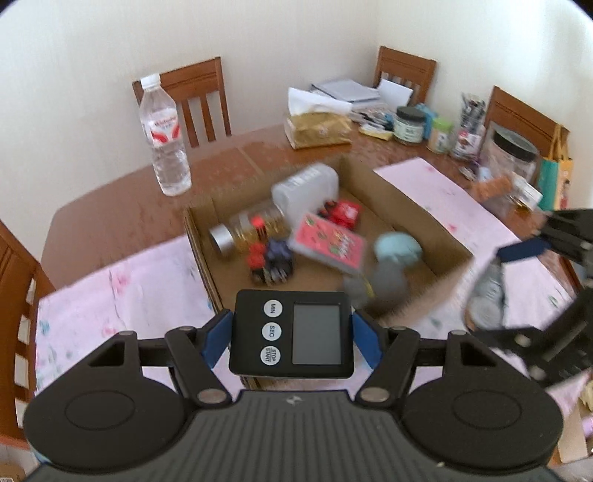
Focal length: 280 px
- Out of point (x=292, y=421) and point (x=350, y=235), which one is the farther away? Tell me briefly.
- Point (x=350, y=235) is further away.
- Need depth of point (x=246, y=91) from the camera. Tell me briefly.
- Depth: 114.2 centimetres.
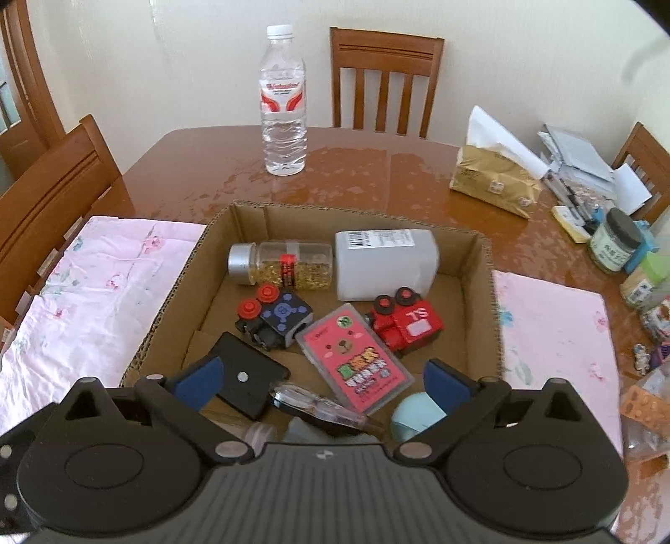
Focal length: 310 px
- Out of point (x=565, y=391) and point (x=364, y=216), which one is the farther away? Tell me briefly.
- Point (x=364, y=216) is further away.
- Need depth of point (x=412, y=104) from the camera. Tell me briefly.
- Depth: 95.0 centimetres.
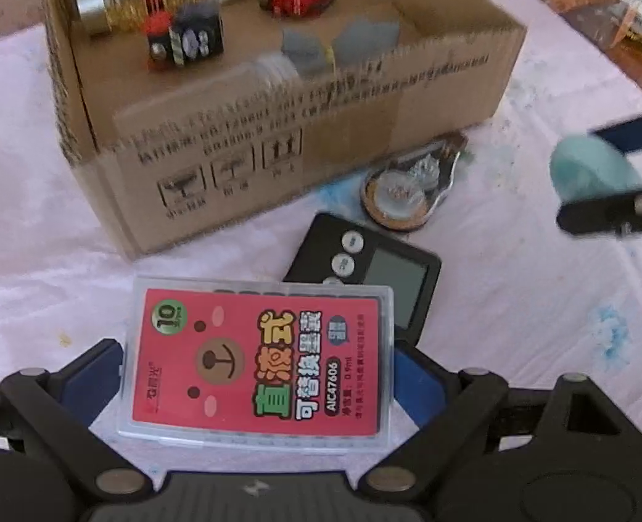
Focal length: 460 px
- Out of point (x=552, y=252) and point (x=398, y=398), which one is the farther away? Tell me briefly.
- Point (x=552, y=252) is further away.
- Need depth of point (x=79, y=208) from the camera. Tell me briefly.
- Depth: 22.4 centimetres.
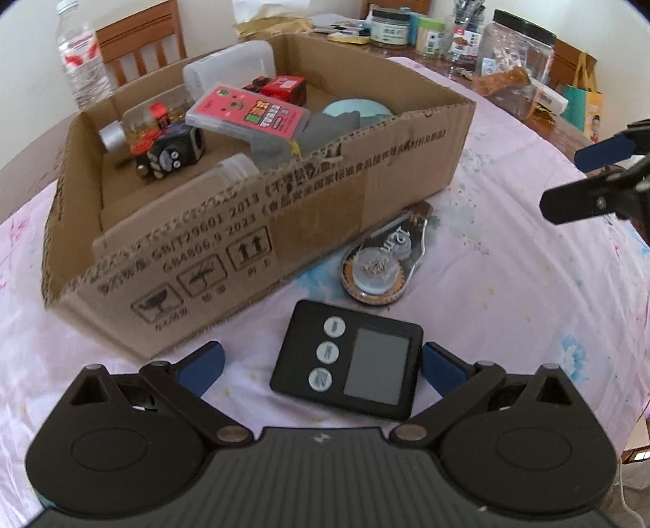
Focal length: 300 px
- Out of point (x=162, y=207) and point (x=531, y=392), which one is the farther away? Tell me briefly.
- Point (x=162, y=207) is further away.
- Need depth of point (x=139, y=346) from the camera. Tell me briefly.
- Depth: 12.6 centimetres.
